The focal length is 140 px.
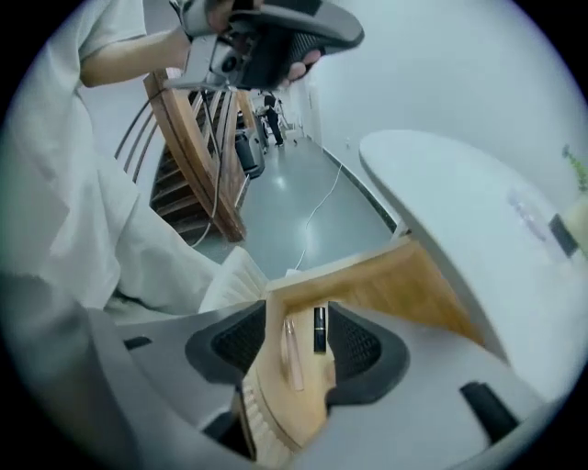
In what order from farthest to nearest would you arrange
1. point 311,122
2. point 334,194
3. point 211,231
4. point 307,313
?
point 311,122 > point 334,194 > point 211,231 > point 307,313

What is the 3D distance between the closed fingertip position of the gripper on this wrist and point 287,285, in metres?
0.081

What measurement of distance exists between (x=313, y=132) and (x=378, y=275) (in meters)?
3.427

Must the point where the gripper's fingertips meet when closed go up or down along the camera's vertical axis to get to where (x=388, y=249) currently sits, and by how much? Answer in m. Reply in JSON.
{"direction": "up", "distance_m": 0.031}

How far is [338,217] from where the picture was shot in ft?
3.904

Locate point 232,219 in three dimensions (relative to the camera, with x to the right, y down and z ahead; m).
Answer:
(-0.495, -0.117, 1.002)

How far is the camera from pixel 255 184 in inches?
72.76

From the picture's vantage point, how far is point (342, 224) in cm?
112.8

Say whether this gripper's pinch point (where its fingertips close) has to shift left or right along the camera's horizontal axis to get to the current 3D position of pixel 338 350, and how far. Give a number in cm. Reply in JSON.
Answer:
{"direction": "right", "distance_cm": 4.0}

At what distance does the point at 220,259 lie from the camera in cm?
105.2

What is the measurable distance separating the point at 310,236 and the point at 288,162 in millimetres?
1684

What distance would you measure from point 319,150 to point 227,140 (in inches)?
72.32

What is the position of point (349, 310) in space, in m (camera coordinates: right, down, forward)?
(0.037, 0.055, 0.090)

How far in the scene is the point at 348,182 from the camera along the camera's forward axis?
153.9 centimetres

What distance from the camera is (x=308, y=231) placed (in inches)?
44.42

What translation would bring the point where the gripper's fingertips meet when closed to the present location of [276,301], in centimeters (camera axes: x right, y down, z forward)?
(-2.6, 4.8, 9.2)

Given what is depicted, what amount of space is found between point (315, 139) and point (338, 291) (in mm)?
3373

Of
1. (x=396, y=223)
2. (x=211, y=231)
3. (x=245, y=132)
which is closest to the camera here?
(x=396, y=223)

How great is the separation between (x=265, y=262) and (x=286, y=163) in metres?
1.866

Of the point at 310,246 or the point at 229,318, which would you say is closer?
the point at 229,318

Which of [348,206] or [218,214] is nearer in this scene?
[218,214]

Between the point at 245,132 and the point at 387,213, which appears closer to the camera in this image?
the point at 387,213

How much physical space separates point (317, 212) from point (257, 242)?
597 mm

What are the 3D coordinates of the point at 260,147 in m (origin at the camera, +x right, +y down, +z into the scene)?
(-0.653, -1.539, 2.156)

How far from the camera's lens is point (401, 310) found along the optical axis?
0.200 meters

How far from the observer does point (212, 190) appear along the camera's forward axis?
80.4 centimetres

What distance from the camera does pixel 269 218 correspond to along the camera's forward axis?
1309mm
